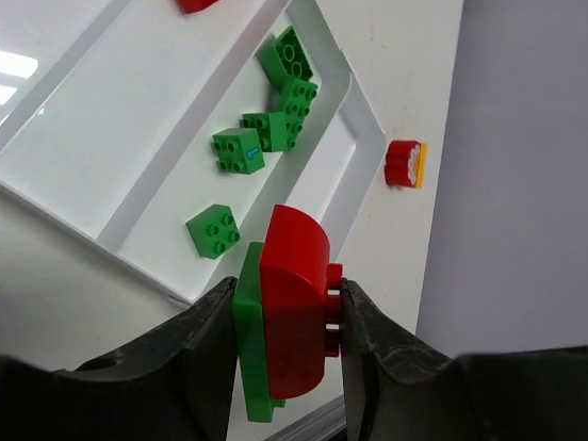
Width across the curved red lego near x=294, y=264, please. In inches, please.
Around 0.9 in across.
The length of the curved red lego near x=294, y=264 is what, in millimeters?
Probably 66 mm.
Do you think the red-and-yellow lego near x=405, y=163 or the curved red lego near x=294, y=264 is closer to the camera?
The curved red lego, it seems.
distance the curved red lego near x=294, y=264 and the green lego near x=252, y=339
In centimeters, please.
About 3.0 cm apart.
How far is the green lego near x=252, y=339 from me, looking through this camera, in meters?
Looks like 0.132 m.
